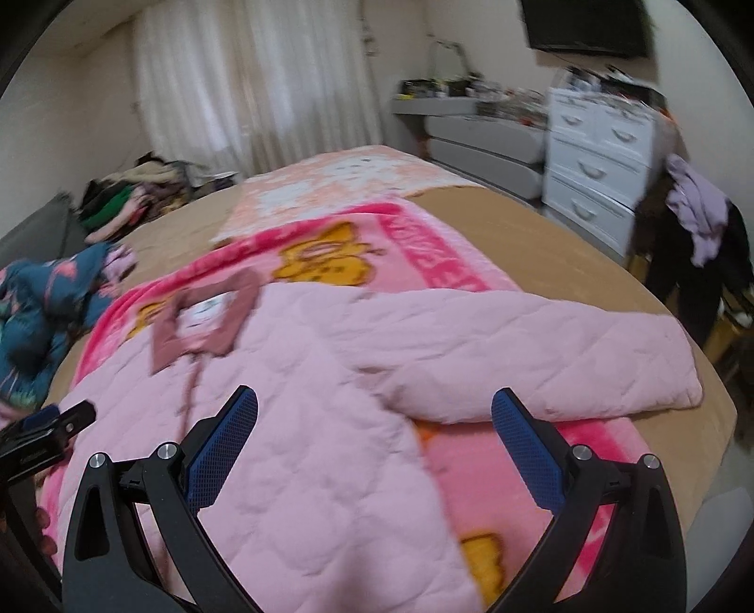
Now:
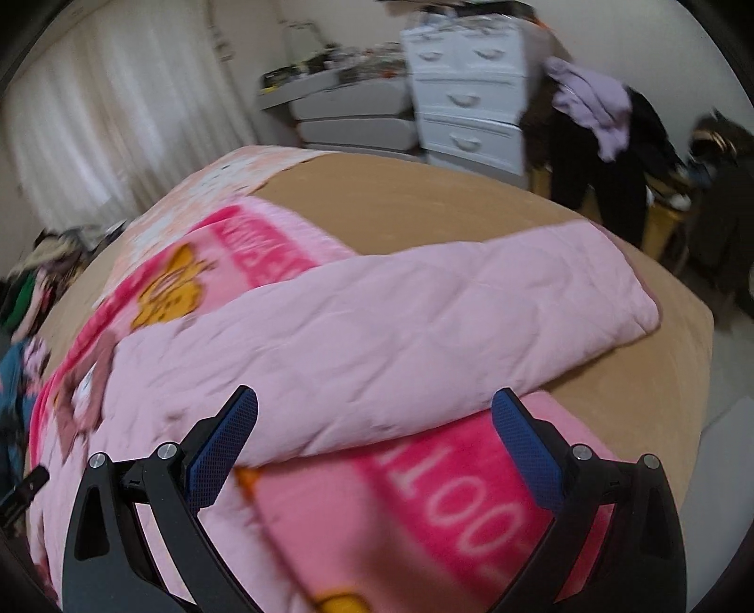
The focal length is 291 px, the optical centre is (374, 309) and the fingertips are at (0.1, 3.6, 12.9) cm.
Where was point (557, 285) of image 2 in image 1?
[649, 355]
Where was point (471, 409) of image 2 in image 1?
[594, 414]
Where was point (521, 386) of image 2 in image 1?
[621, 410]
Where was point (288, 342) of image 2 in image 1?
[487, 339]
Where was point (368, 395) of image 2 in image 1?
[545, 389]
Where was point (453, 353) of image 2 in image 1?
[591, 377]
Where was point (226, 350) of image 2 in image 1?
[429, 329]
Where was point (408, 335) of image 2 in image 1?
[567, 358]
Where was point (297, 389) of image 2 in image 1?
[500, 372]
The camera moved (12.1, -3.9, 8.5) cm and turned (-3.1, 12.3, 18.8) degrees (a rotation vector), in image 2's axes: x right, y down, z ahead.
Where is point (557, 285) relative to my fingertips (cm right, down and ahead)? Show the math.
In image 1: (649, 355)
Lens distortion: too large to triangulate
Estimated depth: about 20.2 cm
Right of the camera: about 14.8 cm
Down from the camera: about -2.0 cm
Offset = (right, down, depth) - fingertips = (14.8, -2.0, 20.2) - (0.1, 3.6, 12.9) = (14.7, -5.6, 7.3) cm
Between the fingers? no
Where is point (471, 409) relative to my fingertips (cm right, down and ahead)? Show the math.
In image 1: (594, 414)
Lens distortion: large, but it mostly cancels out here
Without the rotation = (594, 414) rotated by (3.1, -12.3, -18.8) degrees = (523, 328)
Shift in y = 328 - 409 = -81 px
Pixels from centre = 328 - 309 = 19 px
Depth = (focal length * move down - pixels from centre * move ahead) / shift = (291 * (-3.9) - 19 * 8.5) / (-81) = (-1134.9 - 161.5) / (-81) = -1296.4 / (-81) = 16.0 cm
Right of the camera: about 5.8 cm
Down from the camera: about 5.9 cm
Offset = (right, down, depth) - fingertips = (5.8, 5.9, 16.0) - (0.1, 3.6, 12.9) = (5.7, 2.3, 3.1) cm
Between the fingers? no
